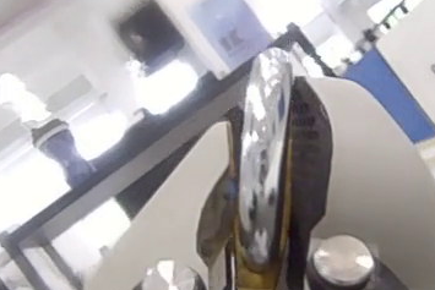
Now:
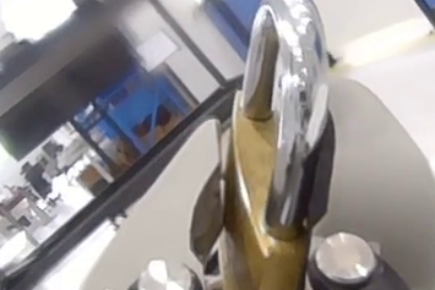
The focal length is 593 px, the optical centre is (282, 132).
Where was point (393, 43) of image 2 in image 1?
out of view
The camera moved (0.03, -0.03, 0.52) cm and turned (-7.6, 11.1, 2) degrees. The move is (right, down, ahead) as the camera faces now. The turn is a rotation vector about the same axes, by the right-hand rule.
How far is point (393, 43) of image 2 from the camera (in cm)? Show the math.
Match in image 1: out of view, so can't triangulate
Depth by eye ~ 383.7 cm
